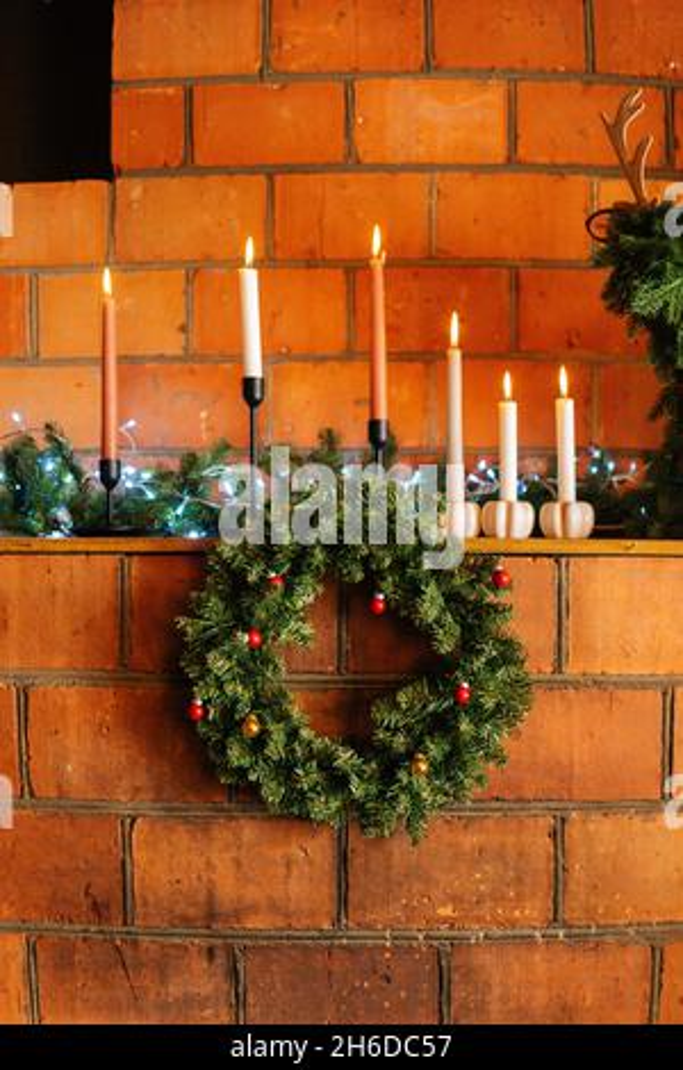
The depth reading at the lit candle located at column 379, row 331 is 1.8 m.
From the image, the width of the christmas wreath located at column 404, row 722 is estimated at 0.4 m.
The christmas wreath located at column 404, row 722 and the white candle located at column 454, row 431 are 0.4 m apart.
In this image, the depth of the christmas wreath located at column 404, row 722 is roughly 1.8 m.
